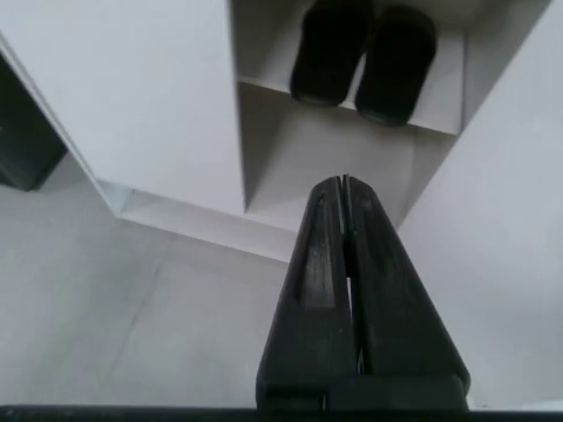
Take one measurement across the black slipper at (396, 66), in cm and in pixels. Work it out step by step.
Real size: about 8.9 cm
Endpoints: (367, 56), (426, 76)
Size in the image = sqrt((426 - 367)^2 + (76 - 56)^2) = 62 px
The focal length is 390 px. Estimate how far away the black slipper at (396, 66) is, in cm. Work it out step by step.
Depth = focal length * real size / size in the image = 390 * 8.9 / 62 = 56.0 cm
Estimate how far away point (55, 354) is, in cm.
74.8
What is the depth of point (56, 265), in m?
0.792
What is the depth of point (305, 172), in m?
0.794
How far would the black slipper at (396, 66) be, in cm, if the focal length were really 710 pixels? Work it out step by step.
Depth = focal length * real size / size in the image = 710 * 8.9 / 62 = 101.9 cm
